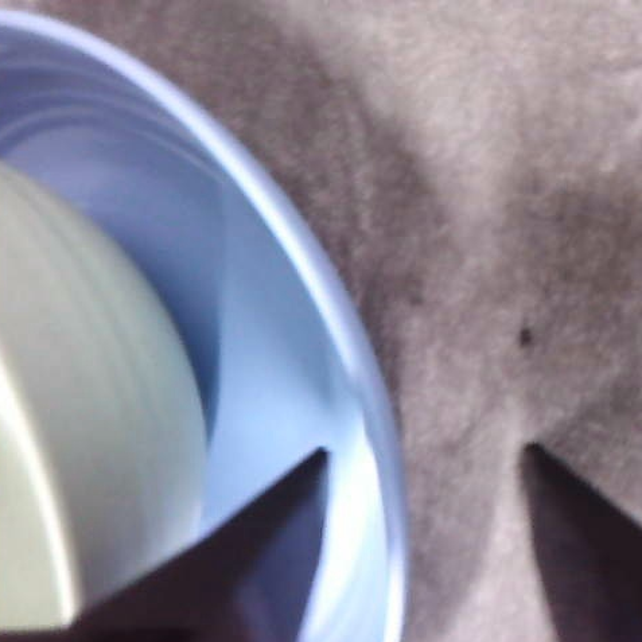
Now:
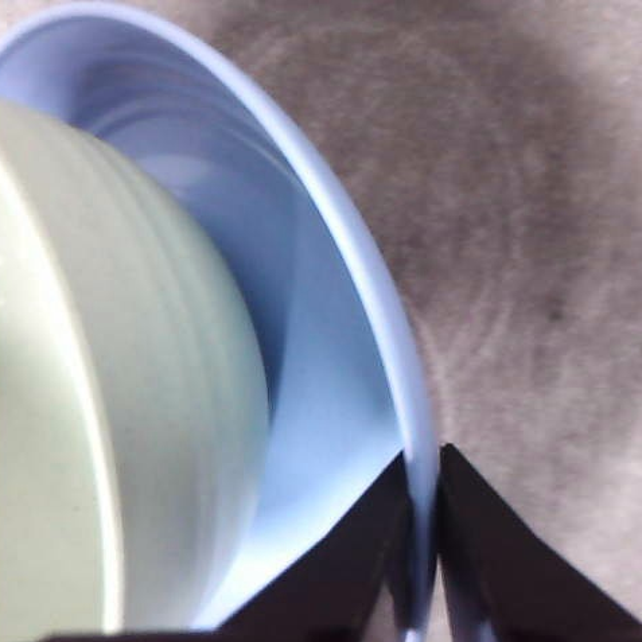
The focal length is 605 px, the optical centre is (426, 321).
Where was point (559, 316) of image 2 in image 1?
[420, 301]
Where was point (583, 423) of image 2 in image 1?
[453, 428]
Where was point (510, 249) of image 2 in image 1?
[359, 216]
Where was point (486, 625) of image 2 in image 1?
on the gripper
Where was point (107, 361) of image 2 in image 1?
out of view
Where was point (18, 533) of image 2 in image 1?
out of view
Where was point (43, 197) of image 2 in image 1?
out of view
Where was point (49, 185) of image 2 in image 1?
out of view
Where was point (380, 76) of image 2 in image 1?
out of view
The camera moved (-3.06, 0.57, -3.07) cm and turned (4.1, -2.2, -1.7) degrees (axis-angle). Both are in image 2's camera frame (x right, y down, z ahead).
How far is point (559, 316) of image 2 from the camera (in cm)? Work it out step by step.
Same point in image 1: (420, 301)
Lens distortion: small
Without the rotation = (420, 301) rotated by (-4.1, 2.2, 1.7) degrees = (443, 344)
Parallax in x = 443 − 559 = -116 px
Pixels from centre = 443 − 426 = 17 px
Depth = (focal length × move right − pixels from centre × move ahead) ÷ parallax = (605 × (-3.06) − 17 × (-3.07)) ÷ (-116) = (-1851.3 − (-52.19)) ÷ (-116) = -1799.11 ÷ (-116) = 15.5 cm
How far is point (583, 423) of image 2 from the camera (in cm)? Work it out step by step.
Same point in image 1: (453, 428)
Lens distortion: small
Without the rotation = (453, 428) rotated by (-4.1, 2.2, 1.7) degrees = (473, 475)
Parallax in x = 473 − 583 = -110 px
Pixels from centre = 473 − 426 = 47 px
Depth = (focal length × move right − pixels from centre × move ahead) ÷ parallax = (605 × (-3.06) − 47 × (-3.07)) ÷ (-110) = (-1851.3 − (-144.29)) ÷ (-110) = -1707.01 ÷ (-110) = 15.5 cm
